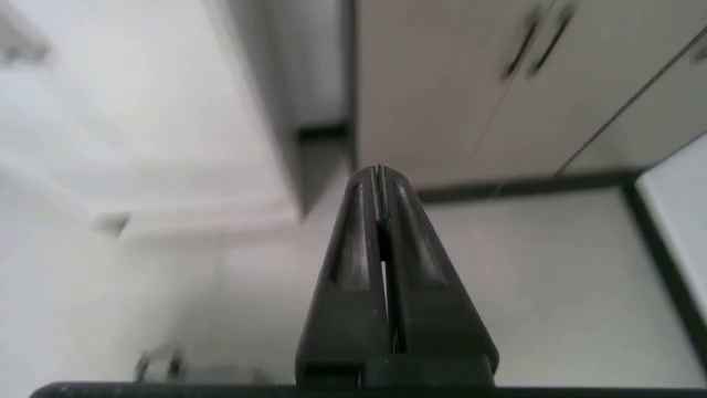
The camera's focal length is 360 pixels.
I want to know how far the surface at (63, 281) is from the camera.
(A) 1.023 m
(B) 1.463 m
A
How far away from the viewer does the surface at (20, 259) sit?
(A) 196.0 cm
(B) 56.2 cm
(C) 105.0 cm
C
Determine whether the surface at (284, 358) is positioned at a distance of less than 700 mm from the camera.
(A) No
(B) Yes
A
